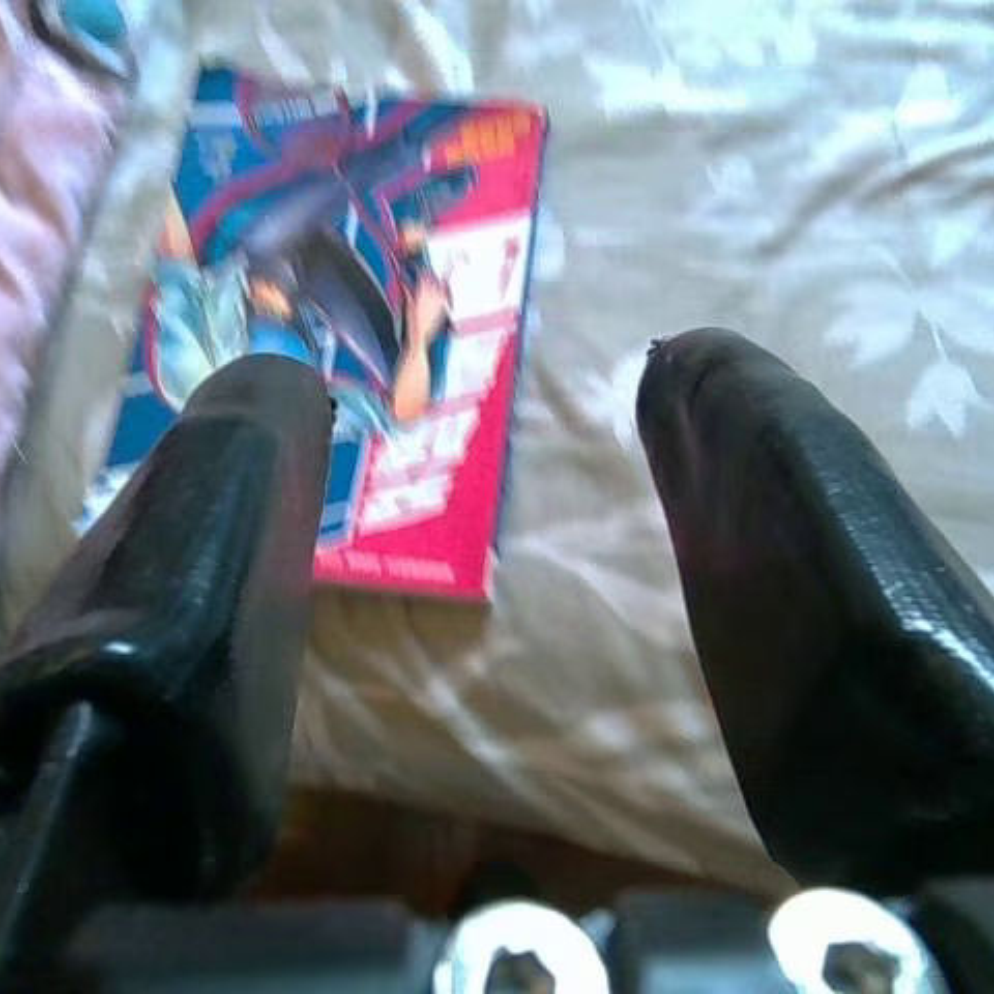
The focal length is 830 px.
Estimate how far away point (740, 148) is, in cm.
34.7
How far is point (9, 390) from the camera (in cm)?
31.9
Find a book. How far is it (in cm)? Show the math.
Pixel: (348, 228)
Edges: (143, 308), (519, 354)
Size in pixels = √((519 − 143)² + (354 − 308)²) = 379 px
Real size ≈ 15.1 cm
Depth = focal length × real size / size in pixels = 830 × 15.1 / 379 = 33.1 cm
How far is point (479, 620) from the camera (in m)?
0.299
